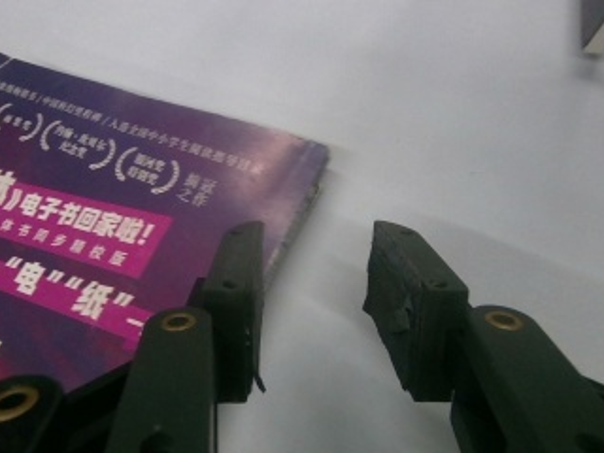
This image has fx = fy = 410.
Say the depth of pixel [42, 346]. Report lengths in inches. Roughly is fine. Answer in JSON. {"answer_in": 5}
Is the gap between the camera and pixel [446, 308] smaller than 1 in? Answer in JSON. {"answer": false}
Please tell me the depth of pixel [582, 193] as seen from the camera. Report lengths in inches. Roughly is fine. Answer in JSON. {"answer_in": 5}
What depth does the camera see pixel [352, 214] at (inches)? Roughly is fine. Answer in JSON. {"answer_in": 5}
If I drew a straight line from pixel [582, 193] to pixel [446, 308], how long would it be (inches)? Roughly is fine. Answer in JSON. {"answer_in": 3}
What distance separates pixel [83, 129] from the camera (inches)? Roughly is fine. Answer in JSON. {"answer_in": 6}
